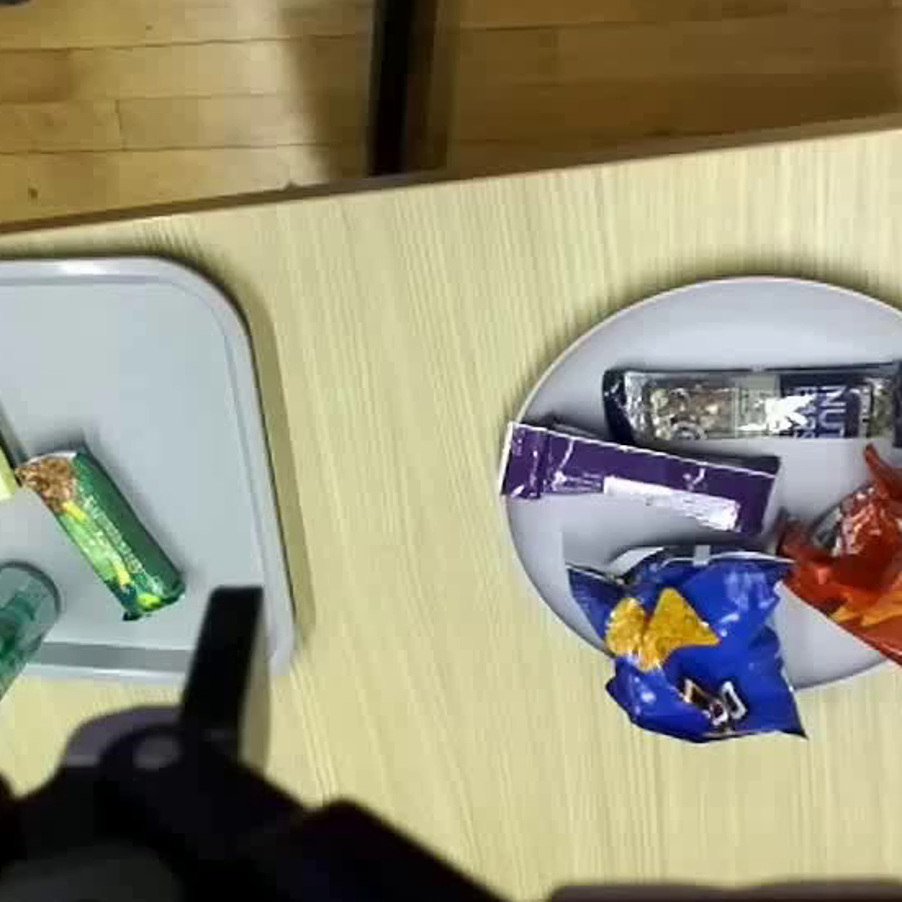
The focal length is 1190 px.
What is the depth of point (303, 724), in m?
0.834
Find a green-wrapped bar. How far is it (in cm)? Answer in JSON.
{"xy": [67, 478], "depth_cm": 74.0}
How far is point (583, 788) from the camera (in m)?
0.806
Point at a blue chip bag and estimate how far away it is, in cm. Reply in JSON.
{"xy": [678, 614], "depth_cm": 64.7}
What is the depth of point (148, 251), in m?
0.677
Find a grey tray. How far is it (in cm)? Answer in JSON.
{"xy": [97, 347], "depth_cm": 71.3}
